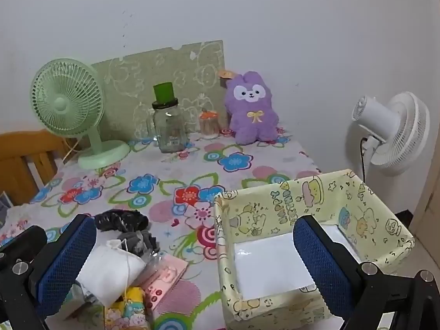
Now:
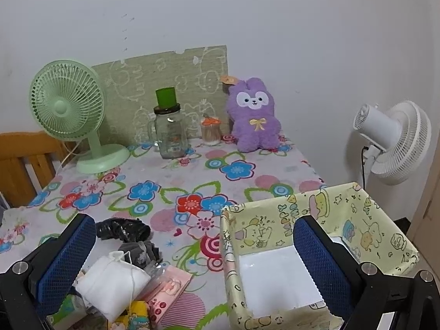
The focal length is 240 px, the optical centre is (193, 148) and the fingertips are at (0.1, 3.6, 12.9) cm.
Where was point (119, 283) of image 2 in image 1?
[115, 270]
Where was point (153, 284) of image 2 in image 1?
[149, 271]
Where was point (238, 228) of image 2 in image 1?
[232, 215]
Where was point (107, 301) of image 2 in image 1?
[103, 287]
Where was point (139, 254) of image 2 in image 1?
[136, 242]
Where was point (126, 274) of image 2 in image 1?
[122, 261]
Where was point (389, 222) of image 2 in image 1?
[384, 207]
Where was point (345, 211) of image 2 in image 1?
[340, 198]
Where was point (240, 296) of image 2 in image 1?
[230, 278]
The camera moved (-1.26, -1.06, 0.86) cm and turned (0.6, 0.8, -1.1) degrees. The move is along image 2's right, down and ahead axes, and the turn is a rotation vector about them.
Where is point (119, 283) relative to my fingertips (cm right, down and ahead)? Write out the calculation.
Same point in image 1: (115, 270)
Lens distortion: too large to triangulate
Estimated depth ≈ 21.9 cm
Right of the camera ≈ -8.0 cm
Down from the camera ≈ 14.5 cm
From the fingertips = (right, down, depth) - fingertips = (-8.0, 14.5, 21.9) - (0.1, 3.6, 12.9) = (-8.1, 10.9, 9.0) cm
Would the fingertips close on that exact spot? no
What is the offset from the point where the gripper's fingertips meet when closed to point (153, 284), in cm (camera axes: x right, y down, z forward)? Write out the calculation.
Same point in image 1: (149, 271)
Lens distortion: large, but it has little effect on this depth
With the camera's turn undone = (149, 271) rotated by (-0.6, -0.8, 1.1) degrees = (143, 274)
Parallax in x = 143 - 153 = -10 px
Pixels from centre = 143 - 193 = -50 px
Depth = (focal length × move right - pixels from centre × move ahead) / parallax = (240 × (-1.26) - (-50) × 0.86) / (-10) = (-302.4 - (-43)) / (-10) = -259.4 / (-10) = 25.9 cm
Right of the camera ≈ -5.0 cm
Down from the camera ≈ 16.7 cm
From the fingertips = (right, down, depth) - fingertips = (-5.0, 16.7, 25.9) - (0.1, 3.6, 12.9) = (-5.1, 13.1, 13.0) cm
Would the fingertips close on that exact spot? no
